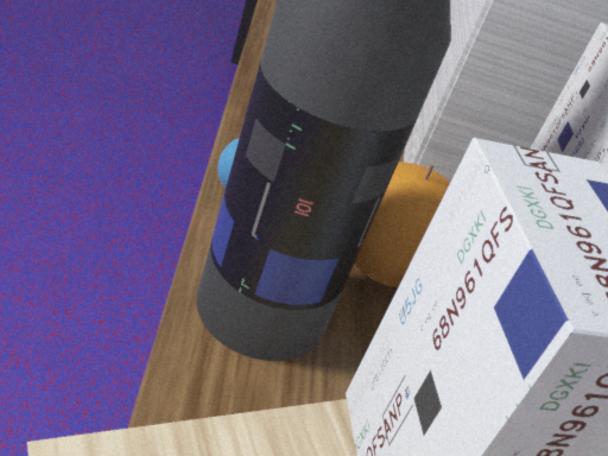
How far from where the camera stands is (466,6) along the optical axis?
0.532 m

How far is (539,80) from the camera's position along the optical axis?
1.626 feet

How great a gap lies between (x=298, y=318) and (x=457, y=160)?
8.76 inches

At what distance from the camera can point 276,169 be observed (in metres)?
0.325

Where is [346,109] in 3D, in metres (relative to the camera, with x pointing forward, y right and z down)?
(0.299, 0.017, -0.048)

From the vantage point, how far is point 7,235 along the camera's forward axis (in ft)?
5.078

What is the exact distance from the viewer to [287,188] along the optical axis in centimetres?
32.7

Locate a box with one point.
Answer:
(520, 360)

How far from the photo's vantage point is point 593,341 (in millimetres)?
220

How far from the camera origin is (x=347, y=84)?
0.292 metres

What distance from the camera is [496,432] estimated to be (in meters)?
0.247

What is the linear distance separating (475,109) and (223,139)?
7.22 inches

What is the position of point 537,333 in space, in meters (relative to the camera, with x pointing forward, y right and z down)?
(0.232, 0.073, 0.033)
